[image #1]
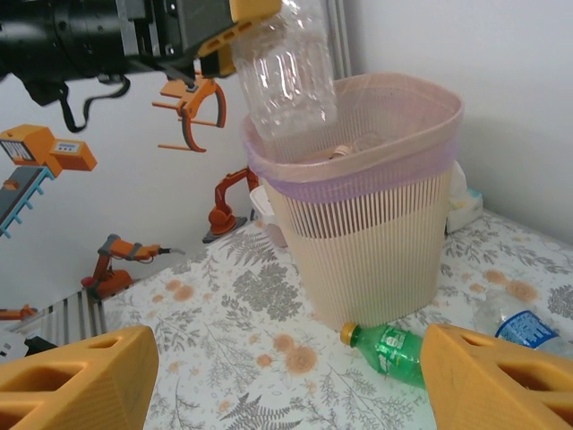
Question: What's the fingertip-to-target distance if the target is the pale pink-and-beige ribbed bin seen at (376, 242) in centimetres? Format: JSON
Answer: {"value_cm": 33.7}

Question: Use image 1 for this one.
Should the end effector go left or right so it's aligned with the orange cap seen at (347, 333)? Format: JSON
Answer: {"value": "right"}

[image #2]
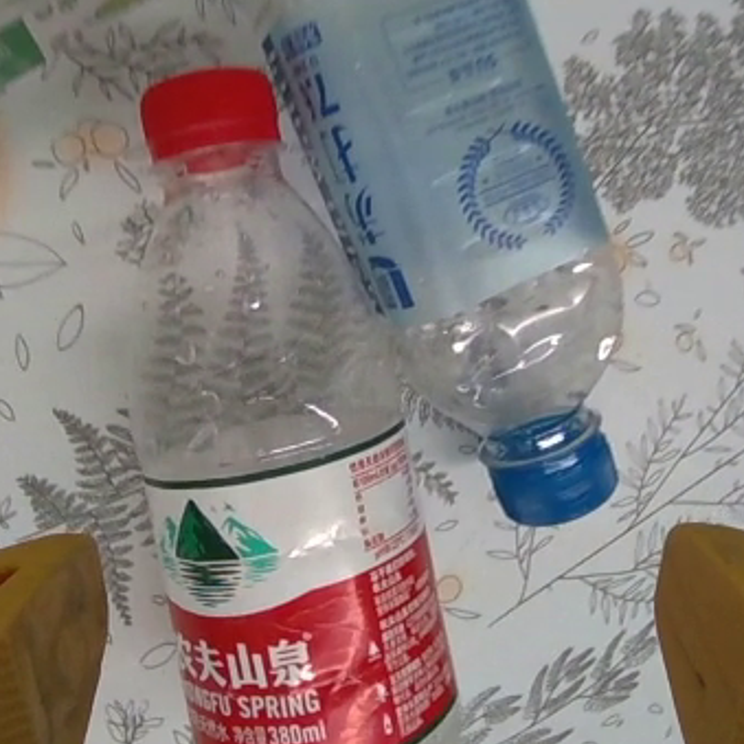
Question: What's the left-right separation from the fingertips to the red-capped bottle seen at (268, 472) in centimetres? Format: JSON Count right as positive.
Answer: {"right_cm": -2.2}

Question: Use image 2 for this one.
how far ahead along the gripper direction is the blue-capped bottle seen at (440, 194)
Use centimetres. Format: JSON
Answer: {"value_cm": 10.9}

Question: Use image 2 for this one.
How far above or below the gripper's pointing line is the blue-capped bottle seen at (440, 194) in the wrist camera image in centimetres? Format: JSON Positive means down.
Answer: {"down_cm": -0.1}

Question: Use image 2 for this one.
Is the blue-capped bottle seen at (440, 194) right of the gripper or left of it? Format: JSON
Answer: {"value": "right"}

